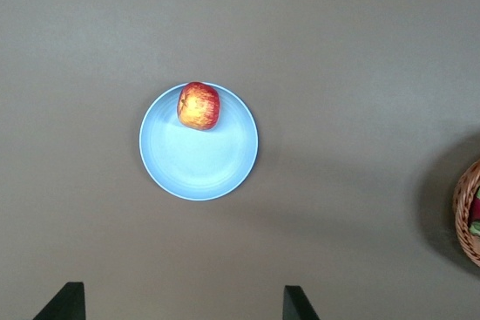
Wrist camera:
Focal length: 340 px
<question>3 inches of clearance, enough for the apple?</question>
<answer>yes</answer>
